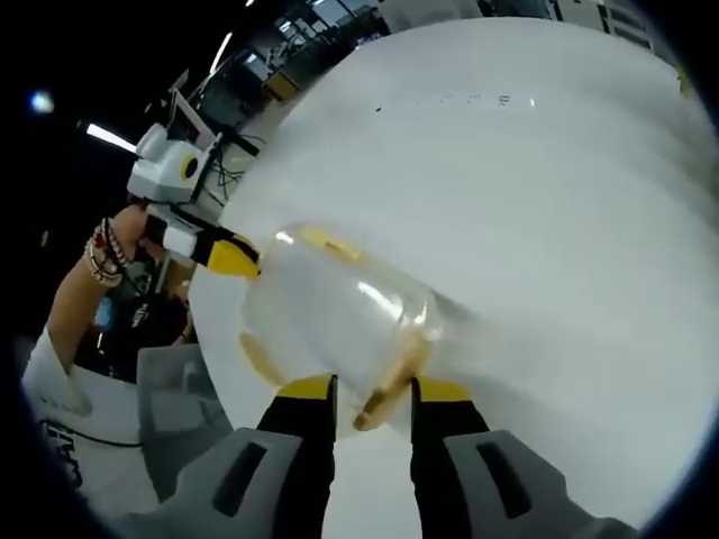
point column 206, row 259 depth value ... 0.165 m.
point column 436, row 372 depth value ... 0.167 m.
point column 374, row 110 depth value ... 0.345 m.
